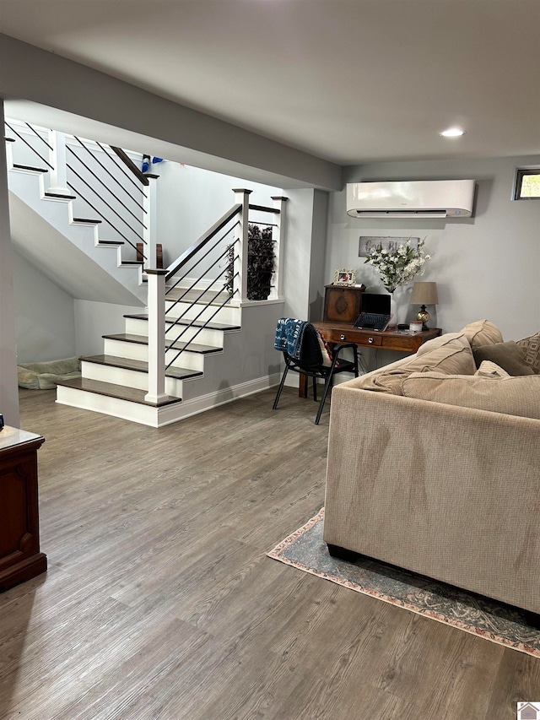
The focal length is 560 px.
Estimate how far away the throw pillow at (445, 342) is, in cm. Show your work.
Edges: (415, 352), (469, 344)
Physical size ≈ 32.3 cm
Size in pixels = √((469 - 415)² + (352 - 344)²) = 55 px
Distance = focal length × physical size / size in pixels = 560 × 32.3 / 55 = 328.9 cm
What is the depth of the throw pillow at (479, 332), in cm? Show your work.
Edges: (466, 338), (499, 329)
Physical size ≈ 23.5 cm
Size in pixels = √((499 - 466)² + (338 - 329)²) = 34 px
Distance = focal length × physical size / size in pixels = 560 × 23.5 / 34 = 387.1 cm
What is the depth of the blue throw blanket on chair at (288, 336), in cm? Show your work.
Edges: (301, 319), (292, 359)
Physical size ≈ 33.3 cm
Size in pixels = √((301 - 292)² + (359 - 319)²) = 41 px
Distance = focal length × physical size / size in pixels = 560 × 33.3 / 41 = 454.8 cm
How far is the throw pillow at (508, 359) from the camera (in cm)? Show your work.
Edges: (473, 349), (536, 372)
Physical size ≈ 41.0 cm
Size in pixels = √((536 - 473)² + (372 - 349)²) = 67 px
Distance = focal length × physical size / size in pixels = 560 × 41.0 / 67 = 342.7 cm
